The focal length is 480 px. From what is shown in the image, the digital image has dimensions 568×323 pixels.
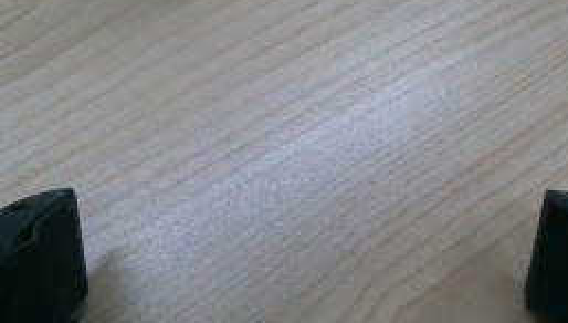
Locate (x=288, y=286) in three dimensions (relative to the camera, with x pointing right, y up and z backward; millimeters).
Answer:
(1, -26, -99)

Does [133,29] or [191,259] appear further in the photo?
[133,29]

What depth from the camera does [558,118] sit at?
123mm

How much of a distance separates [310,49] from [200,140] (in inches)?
1.56

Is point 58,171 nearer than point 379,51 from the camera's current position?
Yes

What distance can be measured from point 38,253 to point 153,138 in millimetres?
49

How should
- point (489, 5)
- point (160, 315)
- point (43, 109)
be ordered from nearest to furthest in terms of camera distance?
point (160, 315) → point (43, 109) → point (489, 5)

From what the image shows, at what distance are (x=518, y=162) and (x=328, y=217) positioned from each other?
0.048 metres

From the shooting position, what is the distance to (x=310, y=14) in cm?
13.6

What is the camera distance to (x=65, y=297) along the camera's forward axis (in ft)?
0.252

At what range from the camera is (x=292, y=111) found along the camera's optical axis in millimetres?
120

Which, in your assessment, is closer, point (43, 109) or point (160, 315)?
point (160, 315)

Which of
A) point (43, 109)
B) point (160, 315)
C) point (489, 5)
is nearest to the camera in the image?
point (160, 315)

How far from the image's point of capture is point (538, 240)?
0.087 m

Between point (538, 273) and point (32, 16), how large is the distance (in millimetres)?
137

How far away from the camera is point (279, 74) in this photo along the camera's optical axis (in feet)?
0.412

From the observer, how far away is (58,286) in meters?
0.075

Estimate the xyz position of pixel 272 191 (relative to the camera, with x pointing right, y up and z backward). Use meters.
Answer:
(-0.003, -0.007, -0.109)

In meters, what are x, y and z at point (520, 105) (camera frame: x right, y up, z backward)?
(0.059, 0.014, -0.124)

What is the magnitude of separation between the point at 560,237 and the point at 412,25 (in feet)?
0.244

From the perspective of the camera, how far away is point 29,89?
120 mm

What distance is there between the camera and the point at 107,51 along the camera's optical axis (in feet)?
0.415
